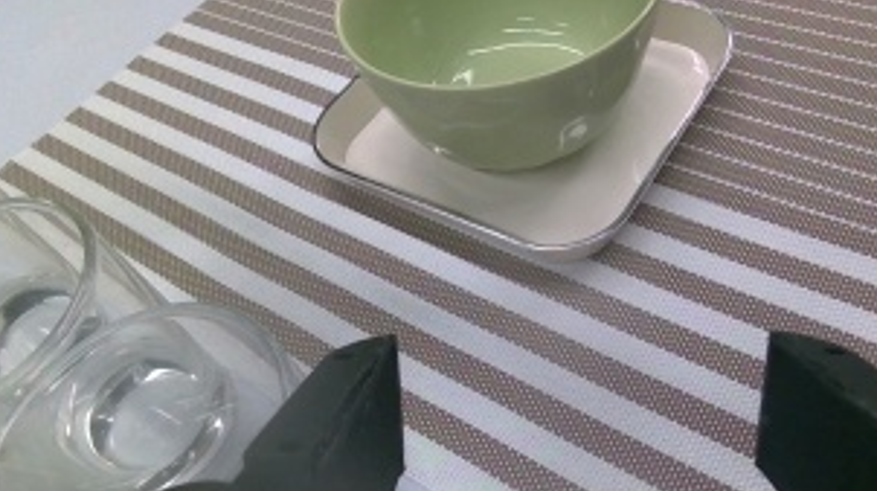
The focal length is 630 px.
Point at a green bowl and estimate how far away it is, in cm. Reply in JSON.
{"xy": [463, 88], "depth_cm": 20.1}
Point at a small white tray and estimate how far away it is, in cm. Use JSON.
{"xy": [553, 210], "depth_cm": 25.5}
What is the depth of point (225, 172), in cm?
29.9
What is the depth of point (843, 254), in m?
0.230
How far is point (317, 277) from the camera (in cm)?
25.9
